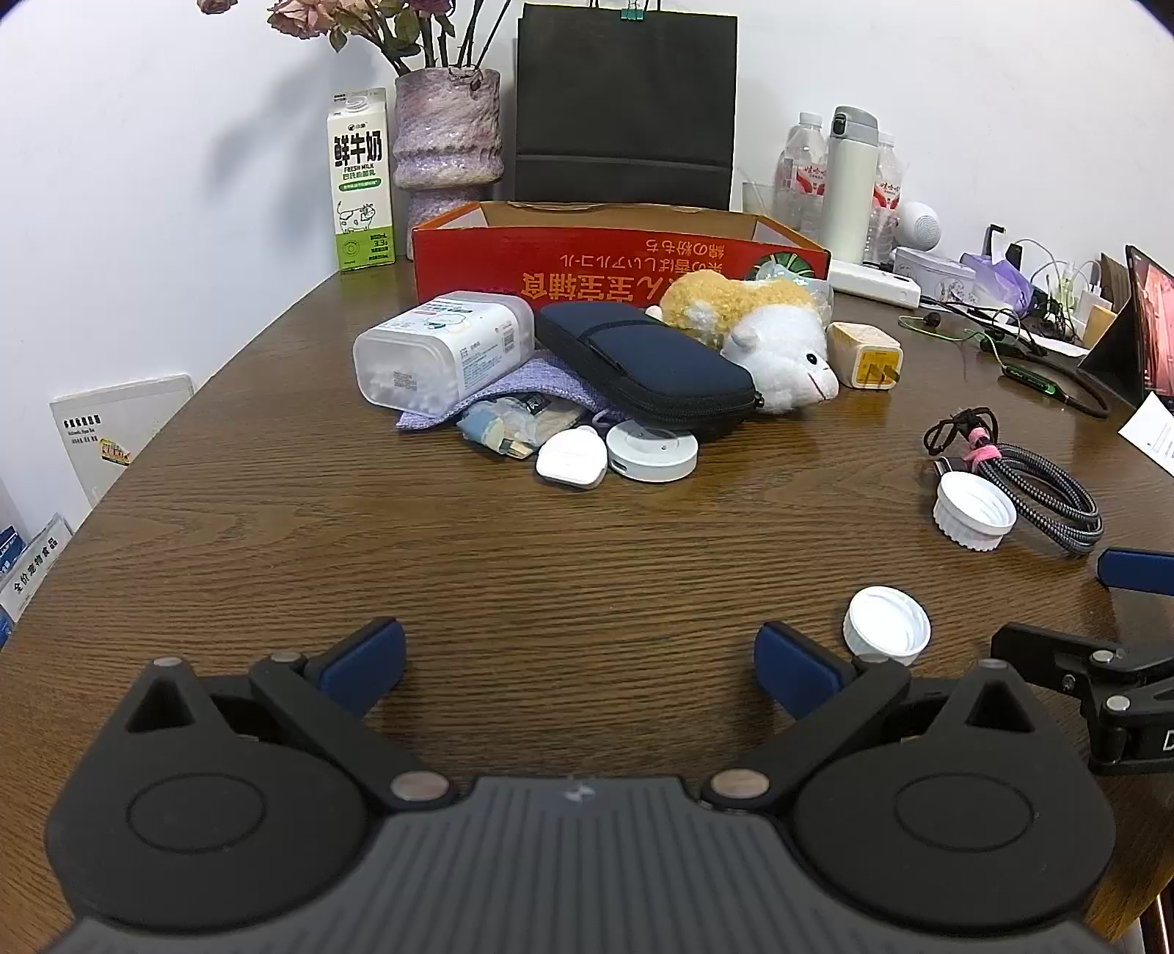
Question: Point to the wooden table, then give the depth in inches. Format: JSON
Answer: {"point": [514, 558], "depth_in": 7.5}

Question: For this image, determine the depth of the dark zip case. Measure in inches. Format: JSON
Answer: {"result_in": 9.3}

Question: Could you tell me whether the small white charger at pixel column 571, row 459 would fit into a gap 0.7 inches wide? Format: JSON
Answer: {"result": false}

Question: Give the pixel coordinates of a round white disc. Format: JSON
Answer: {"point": [651, 453]}

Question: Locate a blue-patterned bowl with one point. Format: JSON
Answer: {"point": null}

